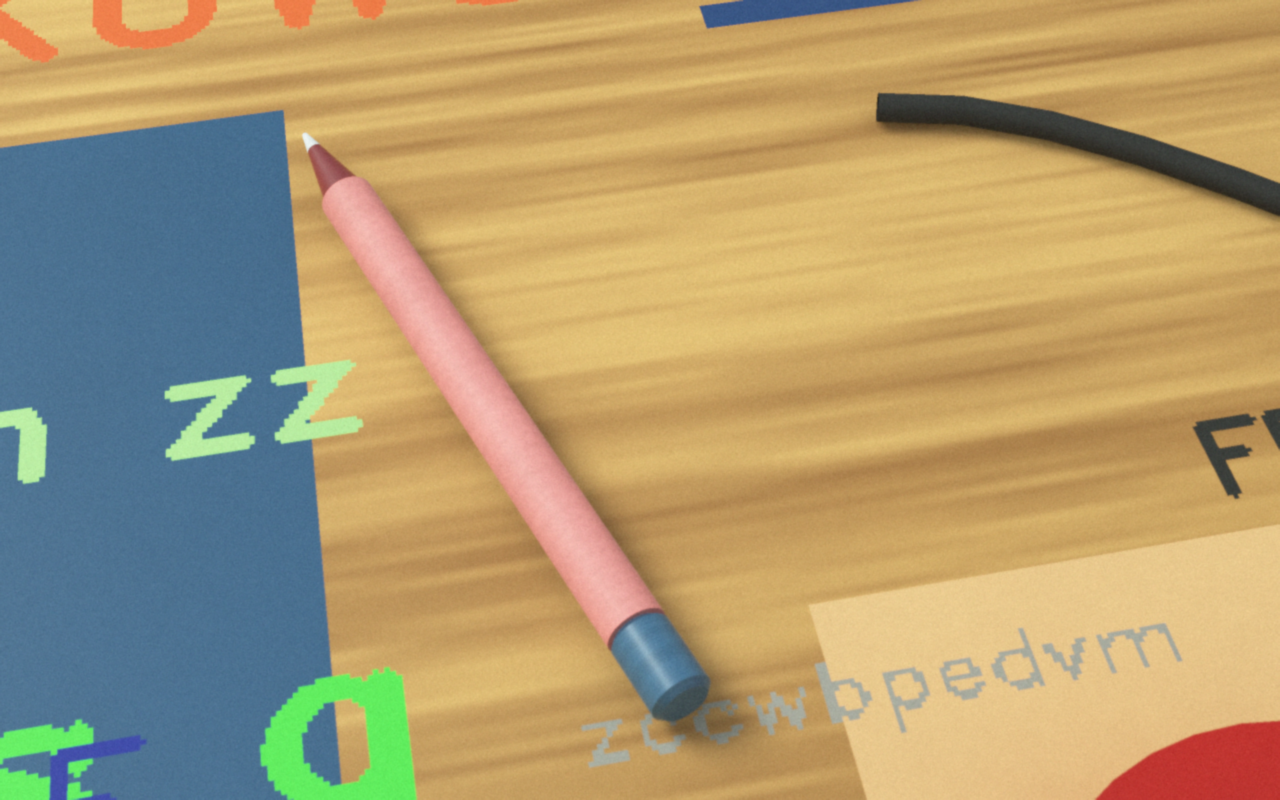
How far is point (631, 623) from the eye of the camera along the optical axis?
0.22 metres

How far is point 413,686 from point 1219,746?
0.332 ft

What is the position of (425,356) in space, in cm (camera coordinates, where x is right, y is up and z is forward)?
(-3.2, 0.7, 25.4)

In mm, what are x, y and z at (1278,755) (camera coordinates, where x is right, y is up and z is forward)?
(74, -41, 196)

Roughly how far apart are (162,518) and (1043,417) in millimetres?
130

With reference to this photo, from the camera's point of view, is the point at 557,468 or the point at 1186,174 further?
the point at 1186,174

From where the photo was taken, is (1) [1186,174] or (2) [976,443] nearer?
(2) [976,443]

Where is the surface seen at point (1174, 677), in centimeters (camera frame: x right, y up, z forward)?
(7.1, -3.7, 22.4)

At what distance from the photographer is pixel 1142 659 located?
22.6cm

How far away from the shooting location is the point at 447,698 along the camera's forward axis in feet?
0.73

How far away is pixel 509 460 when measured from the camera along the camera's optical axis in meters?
0.24

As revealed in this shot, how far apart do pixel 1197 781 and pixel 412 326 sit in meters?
0.13

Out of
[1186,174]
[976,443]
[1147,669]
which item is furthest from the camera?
[1186,174]

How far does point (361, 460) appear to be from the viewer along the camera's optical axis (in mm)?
249

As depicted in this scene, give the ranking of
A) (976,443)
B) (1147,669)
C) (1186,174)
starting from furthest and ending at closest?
(1186,174)
(976,443)
(1147,669)

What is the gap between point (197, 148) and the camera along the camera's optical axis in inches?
11.56

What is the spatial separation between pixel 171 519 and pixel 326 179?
65 mm

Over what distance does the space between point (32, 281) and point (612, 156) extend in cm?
9.7

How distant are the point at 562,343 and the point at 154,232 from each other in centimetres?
7.3

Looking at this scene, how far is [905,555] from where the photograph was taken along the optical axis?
0.779 ft

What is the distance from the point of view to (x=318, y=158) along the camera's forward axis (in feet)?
0.93

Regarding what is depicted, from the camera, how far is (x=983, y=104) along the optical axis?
0.29 m

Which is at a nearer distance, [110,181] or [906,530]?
[906,530]
